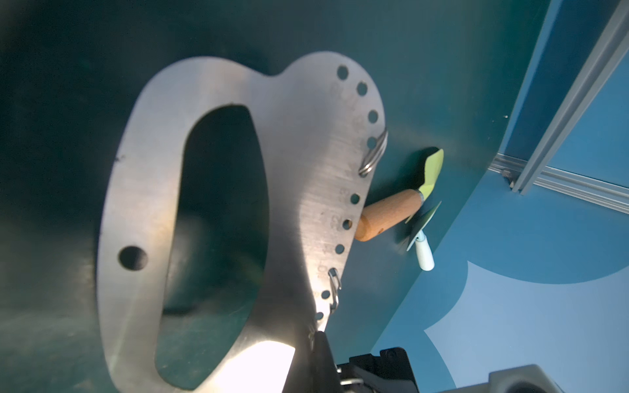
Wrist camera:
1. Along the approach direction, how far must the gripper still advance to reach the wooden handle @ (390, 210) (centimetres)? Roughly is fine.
I'd say 10 cm.
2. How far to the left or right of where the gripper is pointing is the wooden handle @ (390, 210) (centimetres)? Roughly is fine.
Around 7 cm to the right.
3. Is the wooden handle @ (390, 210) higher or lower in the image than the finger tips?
In the image, the wooden handle @ (390, 210) appears higher than the finger tips.
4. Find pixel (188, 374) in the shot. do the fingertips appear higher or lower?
The fingertips are higher in the shot.
